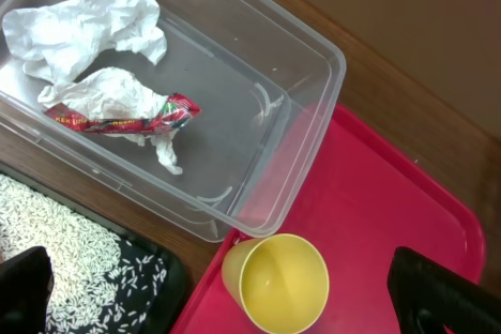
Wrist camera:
Q: Which way should I jog the tool to line it up with the yellow cup, left or right?
A: right
Q: Fingertips to the red wrapper, what's the distance, in centimetres?
A: 21.9 centimeters
Q: Which one, up or down in the camera frame, makes the tool point straight at the yellow cup?
A: down
